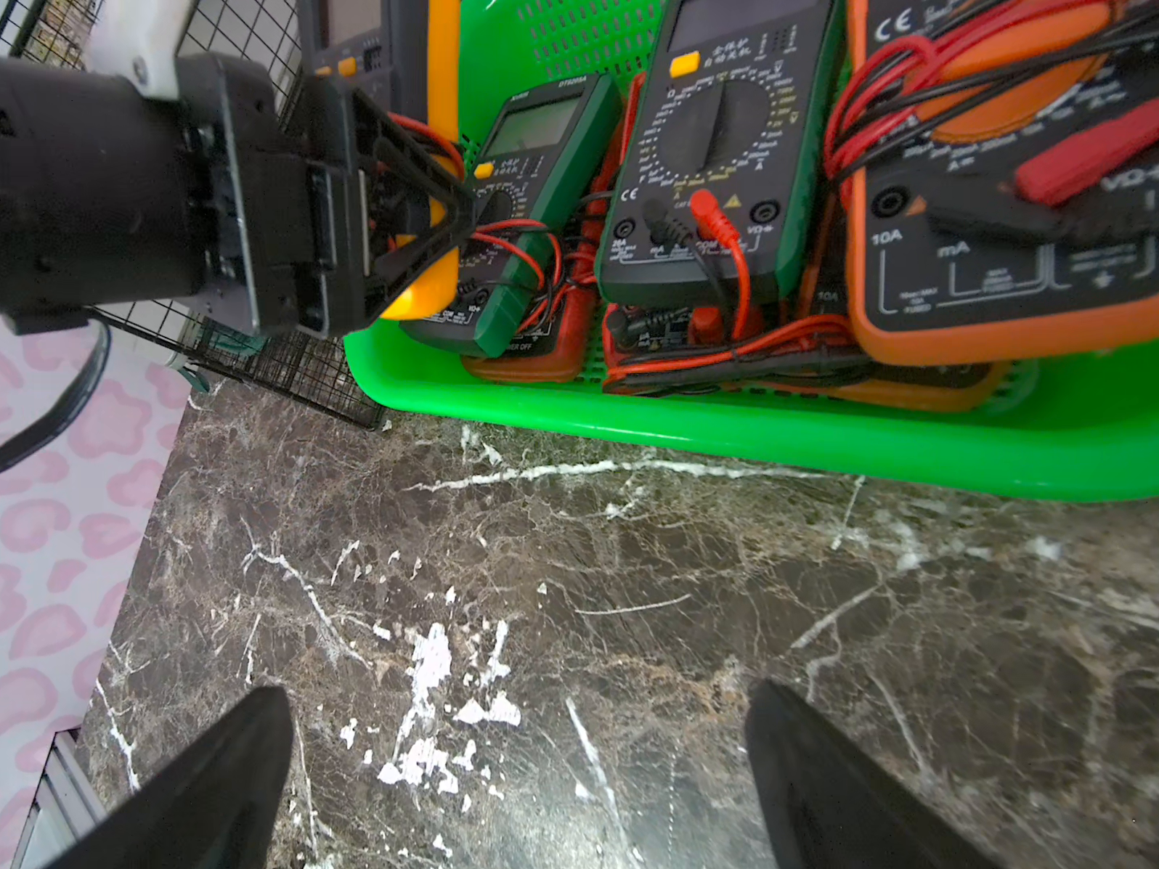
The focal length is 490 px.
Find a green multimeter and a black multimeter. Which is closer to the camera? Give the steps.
Green multimeter: pixel (553, 128), depth ≈ 28.4 cm
Black multimeter: pixel (733, 113), depth ≈ 20.3 cm
Compare the depths: 20.3 < 28.4
Closer to the camera: black multimeter
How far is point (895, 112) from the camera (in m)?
0.16
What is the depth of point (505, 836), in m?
0.28
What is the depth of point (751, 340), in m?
0.19
